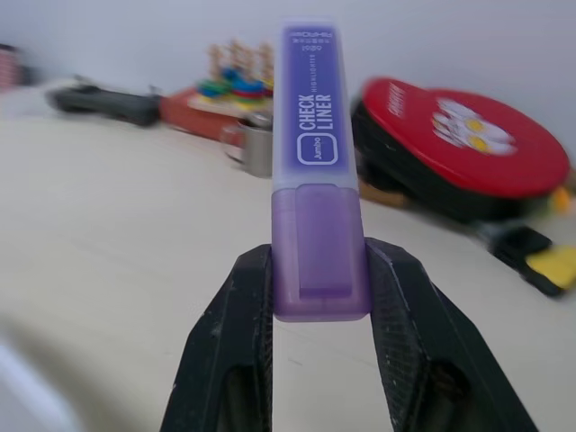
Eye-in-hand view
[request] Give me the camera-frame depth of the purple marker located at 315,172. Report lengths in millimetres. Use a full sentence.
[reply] The range from the camera to the purple marker located at 315,172 is 105 mm.
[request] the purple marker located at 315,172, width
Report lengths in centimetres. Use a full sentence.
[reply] The width of the purple marker located at 315,172 is 2.5 cm.
